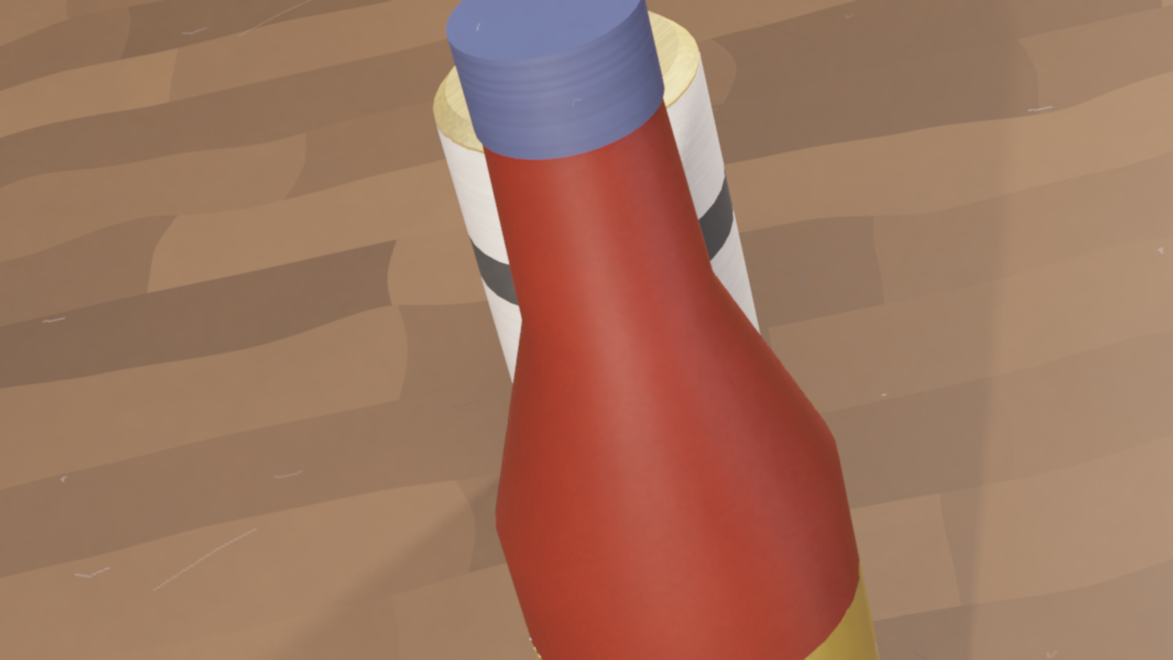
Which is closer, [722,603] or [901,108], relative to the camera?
[722,603]

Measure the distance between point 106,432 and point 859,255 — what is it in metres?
0.230

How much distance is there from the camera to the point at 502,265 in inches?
22.27

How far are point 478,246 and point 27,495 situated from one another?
7.32 inches

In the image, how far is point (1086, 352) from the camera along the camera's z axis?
2.049 feet

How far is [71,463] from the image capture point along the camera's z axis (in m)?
0.686

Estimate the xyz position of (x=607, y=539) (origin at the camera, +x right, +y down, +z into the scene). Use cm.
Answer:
(0.3, 3.4, 37.2)

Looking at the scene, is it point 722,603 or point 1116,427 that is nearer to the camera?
point 722,603

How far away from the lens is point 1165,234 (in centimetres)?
66.0

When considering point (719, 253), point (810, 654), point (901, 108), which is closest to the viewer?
point (810, 654)

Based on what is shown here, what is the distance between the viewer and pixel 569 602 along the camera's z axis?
1.247 ft

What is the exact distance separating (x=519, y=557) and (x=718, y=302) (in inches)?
2.19

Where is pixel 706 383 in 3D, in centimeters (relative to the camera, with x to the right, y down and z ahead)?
(1.9, 0.8, 36.7)

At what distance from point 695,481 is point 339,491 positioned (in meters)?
0.292

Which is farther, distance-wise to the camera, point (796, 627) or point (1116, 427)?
point (1116, 427)

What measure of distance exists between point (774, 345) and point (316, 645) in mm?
157

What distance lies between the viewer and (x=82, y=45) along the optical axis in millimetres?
918

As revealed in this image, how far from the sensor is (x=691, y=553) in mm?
371

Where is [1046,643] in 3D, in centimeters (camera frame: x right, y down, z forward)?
(10.7, 7.3, 54.1)

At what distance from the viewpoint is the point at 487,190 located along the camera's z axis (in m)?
0.551

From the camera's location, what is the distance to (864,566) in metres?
0.575

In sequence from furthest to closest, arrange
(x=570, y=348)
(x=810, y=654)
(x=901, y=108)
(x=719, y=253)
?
(x=901, y=108), (x=719, y=253), (x=810, y=654), (x=570, y=348)

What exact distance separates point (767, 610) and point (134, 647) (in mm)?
278
